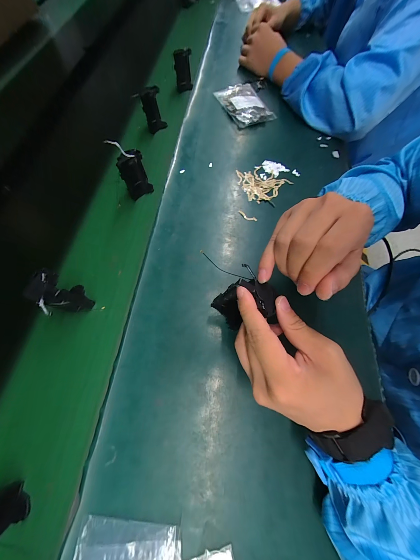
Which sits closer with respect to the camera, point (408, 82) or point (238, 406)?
point (238, 406)

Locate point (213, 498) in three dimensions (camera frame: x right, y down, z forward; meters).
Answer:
(0.003, 0.228, 0.217)

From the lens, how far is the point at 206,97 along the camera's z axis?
0.496 metres

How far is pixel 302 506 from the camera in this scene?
21.6 centimetres

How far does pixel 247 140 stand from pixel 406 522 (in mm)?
566

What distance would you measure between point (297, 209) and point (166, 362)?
236mm

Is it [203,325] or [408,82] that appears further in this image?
[408,82]

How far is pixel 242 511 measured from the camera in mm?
212

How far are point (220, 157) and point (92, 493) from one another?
0.539 meters

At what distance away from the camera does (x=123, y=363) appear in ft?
0.871

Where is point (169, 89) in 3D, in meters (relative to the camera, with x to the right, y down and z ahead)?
(-0.099, -0.466, 0.506)

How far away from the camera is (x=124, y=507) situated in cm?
21.1

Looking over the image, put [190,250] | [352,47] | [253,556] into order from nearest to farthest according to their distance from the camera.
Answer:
[253,556], [190,250], [352,47]

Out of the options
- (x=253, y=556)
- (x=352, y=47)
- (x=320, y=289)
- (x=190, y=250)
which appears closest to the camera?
(x=320, y=289)

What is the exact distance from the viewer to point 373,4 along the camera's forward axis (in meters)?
0.429

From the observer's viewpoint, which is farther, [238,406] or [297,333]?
[238,406]

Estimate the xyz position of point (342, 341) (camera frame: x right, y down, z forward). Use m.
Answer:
(0.190, 0.089, 0.298)

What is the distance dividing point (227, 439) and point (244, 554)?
0.089 meters

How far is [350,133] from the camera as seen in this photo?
1.406 ft

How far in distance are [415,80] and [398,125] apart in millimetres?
197

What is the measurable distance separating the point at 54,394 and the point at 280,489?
29.3 centimetres

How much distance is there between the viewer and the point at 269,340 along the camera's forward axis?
0.166 metres

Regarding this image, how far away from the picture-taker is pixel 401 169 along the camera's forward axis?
0.305m
